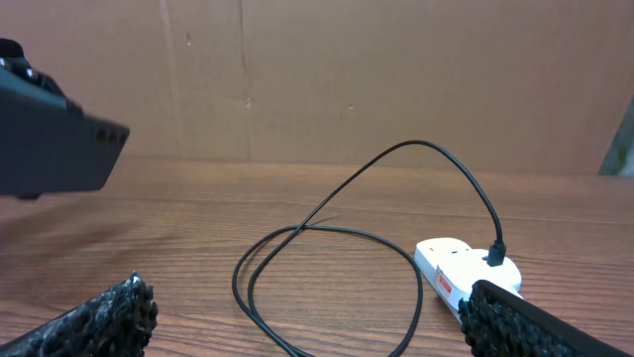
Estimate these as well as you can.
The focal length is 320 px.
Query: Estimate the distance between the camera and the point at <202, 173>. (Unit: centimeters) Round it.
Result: 59
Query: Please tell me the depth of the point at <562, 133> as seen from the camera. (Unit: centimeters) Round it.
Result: 57
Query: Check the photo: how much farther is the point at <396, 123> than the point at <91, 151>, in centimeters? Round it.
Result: 30
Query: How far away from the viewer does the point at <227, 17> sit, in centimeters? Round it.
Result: 54
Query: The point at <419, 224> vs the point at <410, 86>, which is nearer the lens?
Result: point at <419, 224>
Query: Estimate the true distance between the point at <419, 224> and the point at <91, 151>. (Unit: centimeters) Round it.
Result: 39
